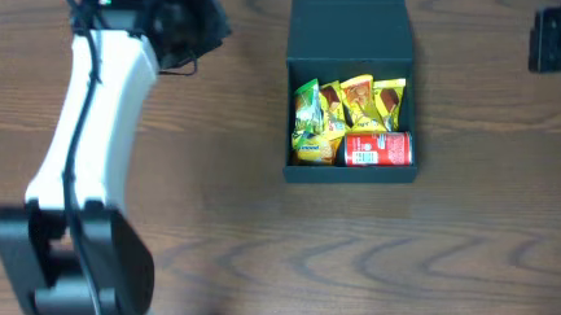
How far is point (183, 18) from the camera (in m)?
0.675
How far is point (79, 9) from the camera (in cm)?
55.3
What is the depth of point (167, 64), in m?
0.748
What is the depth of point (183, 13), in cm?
67.9
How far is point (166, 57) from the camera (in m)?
0.746
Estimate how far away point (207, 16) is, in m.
0.724
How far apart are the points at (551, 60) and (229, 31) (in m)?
0.377
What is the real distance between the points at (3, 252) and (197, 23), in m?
0.359
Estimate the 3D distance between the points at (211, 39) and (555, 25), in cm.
39.9
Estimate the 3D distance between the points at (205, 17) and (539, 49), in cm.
39.5
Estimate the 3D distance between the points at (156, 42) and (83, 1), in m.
0.073
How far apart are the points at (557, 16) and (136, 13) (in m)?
0.412
